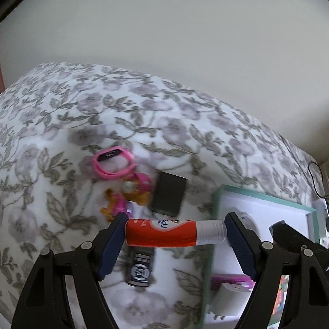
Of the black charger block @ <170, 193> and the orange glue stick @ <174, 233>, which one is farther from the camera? The black charger block
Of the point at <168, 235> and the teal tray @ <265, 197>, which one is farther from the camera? The teal tray @ <265, 197>
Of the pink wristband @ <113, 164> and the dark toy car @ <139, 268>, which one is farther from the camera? The pink wristband
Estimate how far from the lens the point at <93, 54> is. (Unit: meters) 0.395 meters
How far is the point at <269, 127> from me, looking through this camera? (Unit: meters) 0.395 meters
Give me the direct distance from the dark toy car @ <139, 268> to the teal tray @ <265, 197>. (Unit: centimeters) 22.4 centimeters
